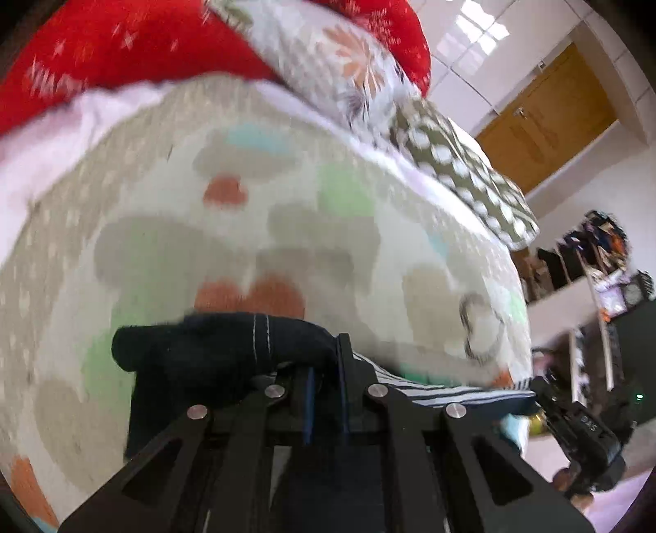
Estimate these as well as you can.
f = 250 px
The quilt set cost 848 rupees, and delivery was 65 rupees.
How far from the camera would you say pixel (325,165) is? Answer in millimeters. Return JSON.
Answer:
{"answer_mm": 312}
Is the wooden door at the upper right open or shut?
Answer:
The wooden door is shut.
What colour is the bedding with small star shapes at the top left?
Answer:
Red
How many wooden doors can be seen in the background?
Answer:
One
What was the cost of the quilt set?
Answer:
The quilt set cost 848 rupees.
